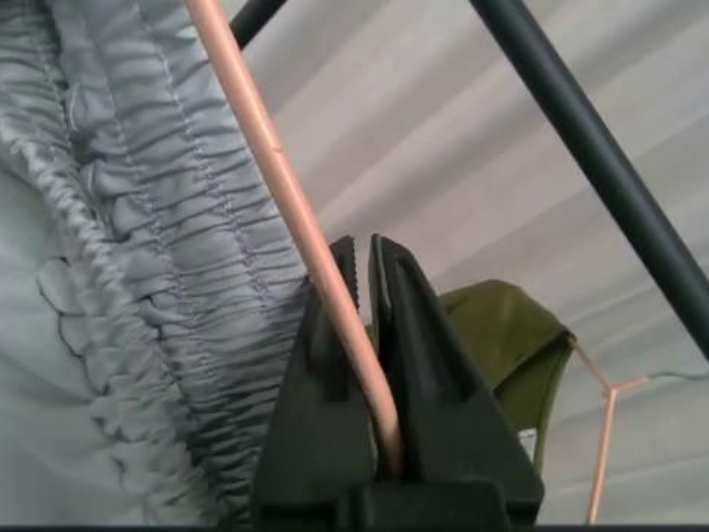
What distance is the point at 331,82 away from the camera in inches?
43.83

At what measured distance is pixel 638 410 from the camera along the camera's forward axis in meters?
0.999

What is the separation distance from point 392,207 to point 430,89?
0.267 meters

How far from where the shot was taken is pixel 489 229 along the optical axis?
1032mm

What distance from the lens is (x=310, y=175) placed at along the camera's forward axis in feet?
3.883

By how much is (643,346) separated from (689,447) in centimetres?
22.7

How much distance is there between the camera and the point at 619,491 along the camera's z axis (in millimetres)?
1059

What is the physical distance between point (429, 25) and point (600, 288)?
0.625 meters

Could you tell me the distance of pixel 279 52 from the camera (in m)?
1.121

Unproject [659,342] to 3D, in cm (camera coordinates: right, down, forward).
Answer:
(58.1, 14.5, 94.2)

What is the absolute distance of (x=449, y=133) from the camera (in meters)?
1.025

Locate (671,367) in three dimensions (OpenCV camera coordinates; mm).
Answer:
(602, 193, 940)

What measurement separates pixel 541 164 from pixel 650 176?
0.600 feet

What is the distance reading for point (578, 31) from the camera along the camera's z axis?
86.6 centimetres

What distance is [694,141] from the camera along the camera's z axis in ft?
2.751

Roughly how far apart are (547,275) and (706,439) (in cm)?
42.8

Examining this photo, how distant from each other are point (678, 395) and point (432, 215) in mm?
596

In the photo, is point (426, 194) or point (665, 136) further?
point (426, 194)

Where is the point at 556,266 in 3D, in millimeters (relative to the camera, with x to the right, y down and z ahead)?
(407, 1, 993)

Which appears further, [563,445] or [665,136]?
[563,445]
